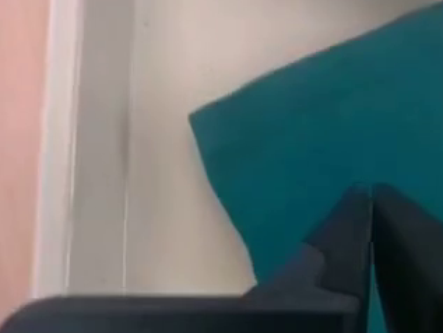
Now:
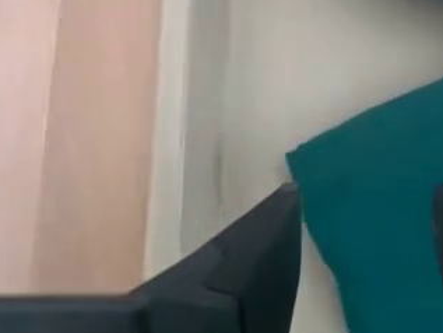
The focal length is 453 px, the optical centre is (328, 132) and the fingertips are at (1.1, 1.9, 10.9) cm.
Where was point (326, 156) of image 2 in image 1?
[233, 116]
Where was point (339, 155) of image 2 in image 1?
[247, 114]
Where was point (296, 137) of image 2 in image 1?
[205, 98]
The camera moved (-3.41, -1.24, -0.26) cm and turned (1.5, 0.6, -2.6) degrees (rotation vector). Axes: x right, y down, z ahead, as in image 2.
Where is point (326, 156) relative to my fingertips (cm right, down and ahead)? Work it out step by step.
In image 1: (233, 116)
Lens distortion: small
Without the rotation = (233, 116) rotated by (-1.5, -0.6, 2.6) degrees = (229, 123)
Parallax in x = 229 - 326 = -97 px
Pixels from centre = 229 - 328 = -99 px
Depth = (focal length * move right - pixels from centre * move ahead) / parallax = (453 * (-3.41) - (-99) * (-0.26)) / (-97) = (-1544.73 - 25.74) / (-97) = -1570.47 / (-97) = 16.2 cm
Right of the camera = (x - centre x) * depth / focal length = (326 - 328) * 16.2 / 453 = -0.1 cm
Down from the camera = (y - centre y) * depth / focal length = (156 - 132) * 16.2 / 453 = 0.9 cm
From the fingertips = (right, down, depth) - fingertips = (-0.1, 0.9, 16.2) - (1.1, 1.9, 10.9) = (-1.2, -1.0, 5.3) cm
Would the fingertips close on that exact spot? no
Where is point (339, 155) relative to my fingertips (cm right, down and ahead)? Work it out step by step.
In image 1: (247, 114)
Lens distortion: small
Without the rotation = (247, 114) rotated by (-1.5, -0.6, 2.6) degrees = (243, 122)
Parallax in x = 243 - 339 = -96 px
Pixels from centre = 243 - 328 = -85 px
Depth = (focal length * move right - pixels from centre * move ahead) / parallax = (453 * (-3.41) - (-85) * (-0.26)) / (-96) = (-1544.73 - 22.1) / (-96) = -1566.83 / (-96) = 16.3 cm
Right of the camera = (x - centre x) * depth / focal length = (339 - 328) * 16.3 / 453 = 0.4 cm
Down from the camera = (y - centre y) * depth / focal length = (155 - 132) * 16.3 / 453 = 0.8 cm
From the fingertips = (right, down, depth) - fingertips = (0.4, 0.8, 16.3) - (1.1, 1.9, 10.9) = (-0.7, -1.1, 5.4) cm
Would the fingertips close on that exact spot? no
